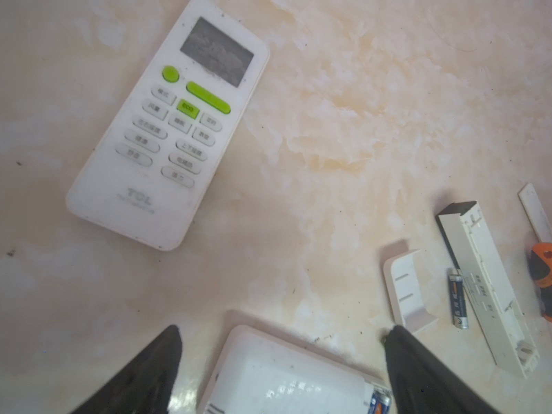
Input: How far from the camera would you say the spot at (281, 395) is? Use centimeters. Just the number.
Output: 13.5
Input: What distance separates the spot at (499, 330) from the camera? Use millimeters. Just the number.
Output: 197
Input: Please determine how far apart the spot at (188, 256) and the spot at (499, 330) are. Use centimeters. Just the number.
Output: 26.6
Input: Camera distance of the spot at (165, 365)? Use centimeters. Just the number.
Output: 8.3
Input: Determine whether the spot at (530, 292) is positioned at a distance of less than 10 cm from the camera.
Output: Nope.
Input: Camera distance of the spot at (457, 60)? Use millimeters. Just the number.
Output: 248
